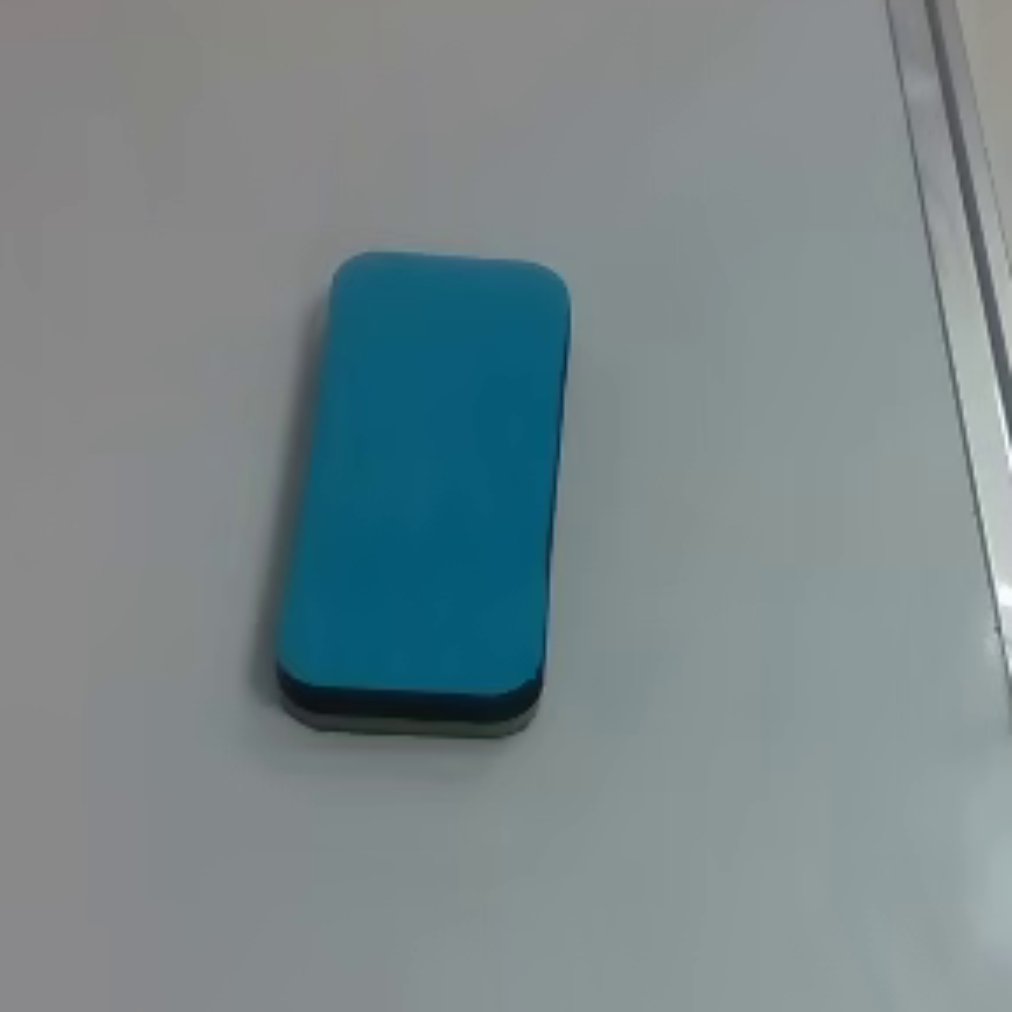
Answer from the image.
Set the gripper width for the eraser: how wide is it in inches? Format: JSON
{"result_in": 2.1}
